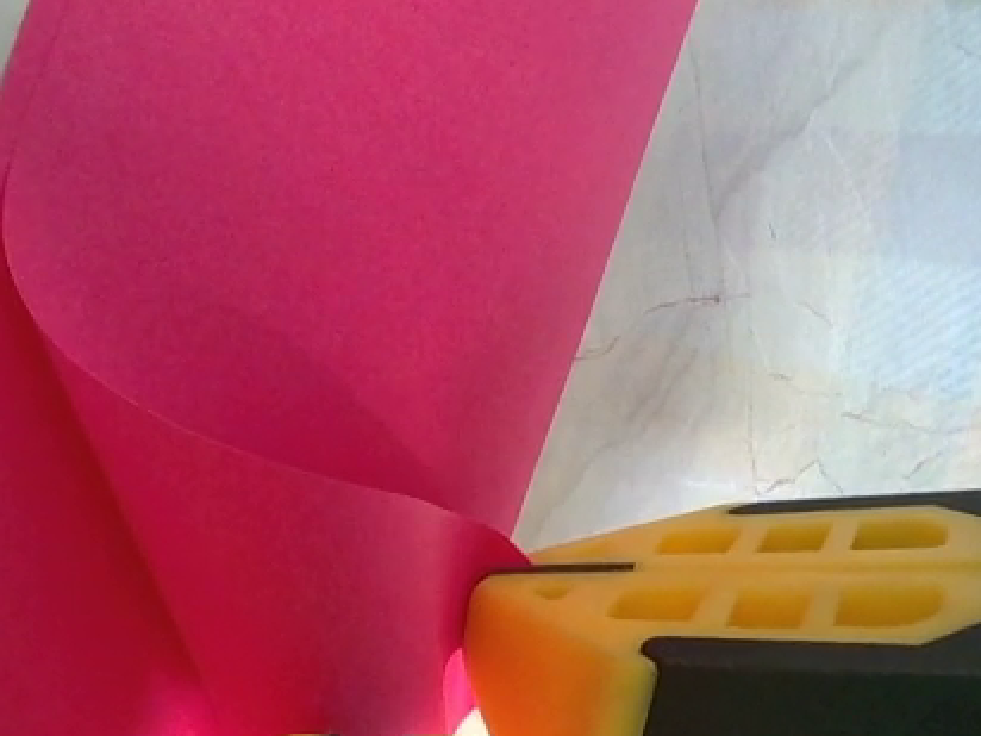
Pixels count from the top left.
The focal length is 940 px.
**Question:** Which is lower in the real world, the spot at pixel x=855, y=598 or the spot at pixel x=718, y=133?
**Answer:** The spot at pixel x=718, y=133.

